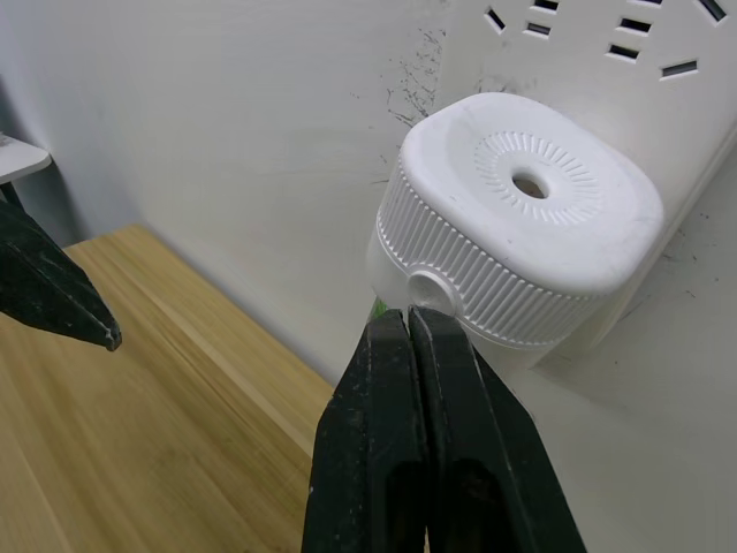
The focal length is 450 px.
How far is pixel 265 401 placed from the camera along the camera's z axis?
0.352m

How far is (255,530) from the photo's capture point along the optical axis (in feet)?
0.896

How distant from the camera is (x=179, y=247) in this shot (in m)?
0.501

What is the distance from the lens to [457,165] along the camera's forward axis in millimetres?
102

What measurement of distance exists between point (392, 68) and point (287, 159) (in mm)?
107

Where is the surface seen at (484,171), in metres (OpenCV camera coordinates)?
(0.027, -0.024, 0.104)

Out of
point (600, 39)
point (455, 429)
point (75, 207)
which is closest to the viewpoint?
point (455, 429)

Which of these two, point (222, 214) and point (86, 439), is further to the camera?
point (222, 214)

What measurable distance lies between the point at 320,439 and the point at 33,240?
0.325 feet

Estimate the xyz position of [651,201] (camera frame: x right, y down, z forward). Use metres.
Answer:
(0.068, -0.017, 0.107)

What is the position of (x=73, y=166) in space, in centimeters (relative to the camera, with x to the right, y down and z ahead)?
(-45.8, -16.5, 68.5)

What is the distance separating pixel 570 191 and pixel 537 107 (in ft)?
0.103

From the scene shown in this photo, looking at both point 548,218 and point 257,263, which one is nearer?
point 548,218

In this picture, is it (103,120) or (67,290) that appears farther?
(103,120)

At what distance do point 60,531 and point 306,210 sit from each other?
0.810 ft

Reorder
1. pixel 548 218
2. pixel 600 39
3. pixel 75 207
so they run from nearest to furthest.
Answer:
pixel 548 218 < pixel 600 39 < pixel 75 207

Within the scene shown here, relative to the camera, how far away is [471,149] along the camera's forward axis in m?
0.107

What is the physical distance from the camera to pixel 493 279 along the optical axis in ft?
0.306

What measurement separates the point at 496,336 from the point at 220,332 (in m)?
0.354

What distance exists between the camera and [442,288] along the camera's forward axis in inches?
3.85

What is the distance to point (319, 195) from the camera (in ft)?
0.921

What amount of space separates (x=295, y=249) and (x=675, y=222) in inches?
9.97

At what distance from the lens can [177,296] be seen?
17.64 inches
